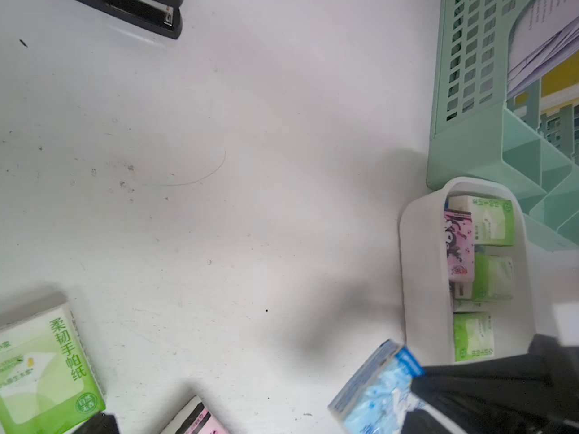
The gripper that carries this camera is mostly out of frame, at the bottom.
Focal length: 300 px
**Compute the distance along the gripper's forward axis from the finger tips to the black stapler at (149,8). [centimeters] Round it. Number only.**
26

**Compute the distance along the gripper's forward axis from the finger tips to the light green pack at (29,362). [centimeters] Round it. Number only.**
8

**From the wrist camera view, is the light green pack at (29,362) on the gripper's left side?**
yes

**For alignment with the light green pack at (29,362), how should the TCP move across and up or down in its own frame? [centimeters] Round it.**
14 left, then 5 down

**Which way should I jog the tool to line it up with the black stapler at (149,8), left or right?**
left

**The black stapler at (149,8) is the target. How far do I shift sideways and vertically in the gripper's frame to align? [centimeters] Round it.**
10 left, then 15 up

